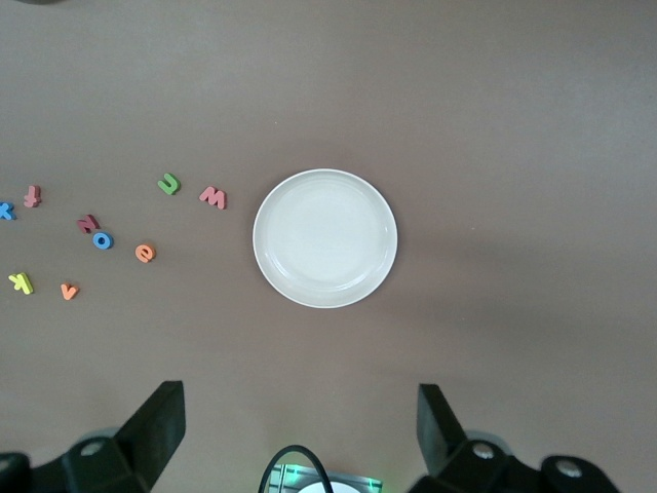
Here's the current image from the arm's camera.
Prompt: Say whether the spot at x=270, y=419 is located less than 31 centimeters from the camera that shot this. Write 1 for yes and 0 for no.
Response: 0

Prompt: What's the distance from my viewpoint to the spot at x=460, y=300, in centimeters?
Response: About 58.7 centimeters

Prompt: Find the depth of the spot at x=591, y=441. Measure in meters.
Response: About 0.638 meters

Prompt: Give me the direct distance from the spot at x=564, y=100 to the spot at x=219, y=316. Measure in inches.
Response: About 22.4 inches

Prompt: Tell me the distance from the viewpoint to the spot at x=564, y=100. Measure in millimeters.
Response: About 504 millimeters

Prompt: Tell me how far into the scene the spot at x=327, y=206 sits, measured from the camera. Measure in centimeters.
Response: About 55.2 centimeters

